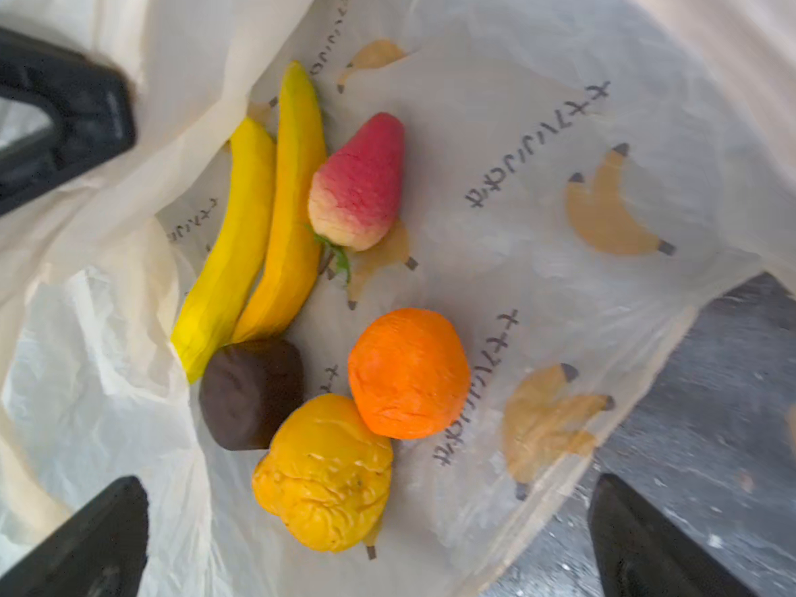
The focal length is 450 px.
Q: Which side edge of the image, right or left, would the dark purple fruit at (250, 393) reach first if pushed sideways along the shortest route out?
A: left
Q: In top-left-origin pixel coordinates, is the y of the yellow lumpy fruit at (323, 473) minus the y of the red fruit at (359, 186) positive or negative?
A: positive
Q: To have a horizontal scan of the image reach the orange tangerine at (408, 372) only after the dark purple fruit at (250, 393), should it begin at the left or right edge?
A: left
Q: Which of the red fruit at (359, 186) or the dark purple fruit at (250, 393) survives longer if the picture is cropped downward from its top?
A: the dark purple fruit
